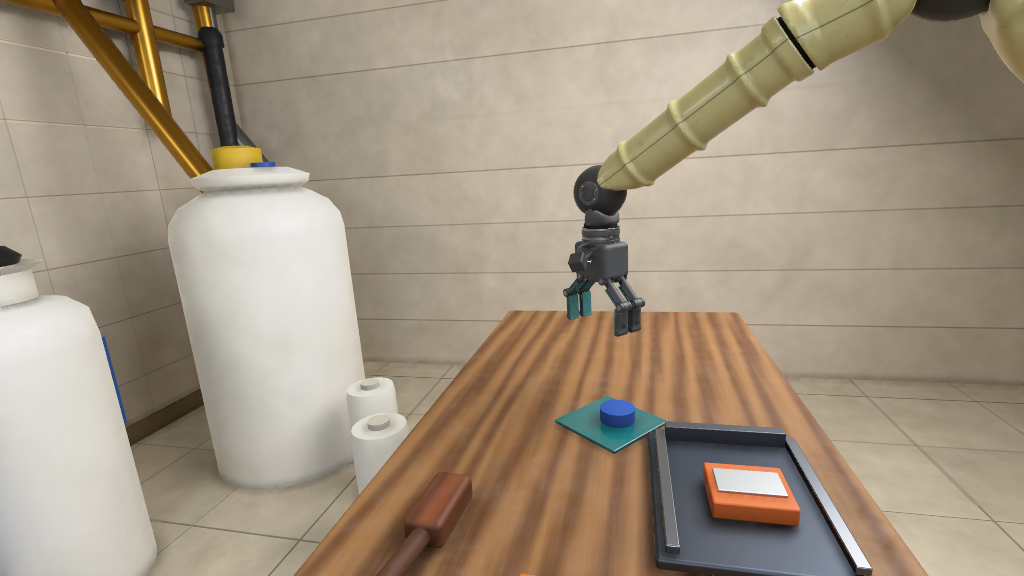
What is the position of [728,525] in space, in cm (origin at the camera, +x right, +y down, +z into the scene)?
(24.2, 26.5, 54.9)

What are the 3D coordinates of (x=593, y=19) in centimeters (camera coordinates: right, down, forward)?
(41.5, -136.7, 250.6)

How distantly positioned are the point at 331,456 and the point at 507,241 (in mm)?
1473

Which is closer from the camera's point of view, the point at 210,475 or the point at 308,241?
the point at 308,241

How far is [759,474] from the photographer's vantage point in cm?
59.1

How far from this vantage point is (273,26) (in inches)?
114.03

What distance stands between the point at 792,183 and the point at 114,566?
3.11m

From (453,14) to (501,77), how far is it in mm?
420

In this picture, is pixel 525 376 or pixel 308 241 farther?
pixel 308 241

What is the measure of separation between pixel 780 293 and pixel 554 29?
182.8 cm

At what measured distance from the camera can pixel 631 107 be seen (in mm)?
2564

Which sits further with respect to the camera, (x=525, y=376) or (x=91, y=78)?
(x=91, y=78)

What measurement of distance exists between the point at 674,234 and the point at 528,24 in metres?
1.35

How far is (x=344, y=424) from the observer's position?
2105 millimetres

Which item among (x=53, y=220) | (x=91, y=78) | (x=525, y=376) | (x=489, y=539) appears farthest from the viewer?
(x=91, y=78)

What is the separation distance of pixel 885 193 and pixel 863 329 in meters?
0.70

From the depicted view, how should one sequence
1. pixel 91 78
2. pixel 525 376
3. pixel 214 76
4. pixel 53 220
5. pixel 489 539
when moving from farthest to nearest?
pixel 214 76 → pixel 91 78 → pixel 53 220 → pixel 525 376 → pixel 489 539

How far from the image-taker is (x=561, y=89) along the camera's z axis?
2.62m

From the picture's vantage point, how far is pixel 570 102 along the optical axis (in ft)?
8.62

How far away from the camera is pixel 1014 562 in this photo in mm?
1434

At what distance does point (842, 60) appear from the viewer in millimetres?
2311

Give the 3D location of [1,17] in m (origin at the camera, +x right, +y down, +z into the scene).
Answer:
(-1.985, -1.052, 1.915)

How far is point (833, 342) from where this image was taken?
2.62m
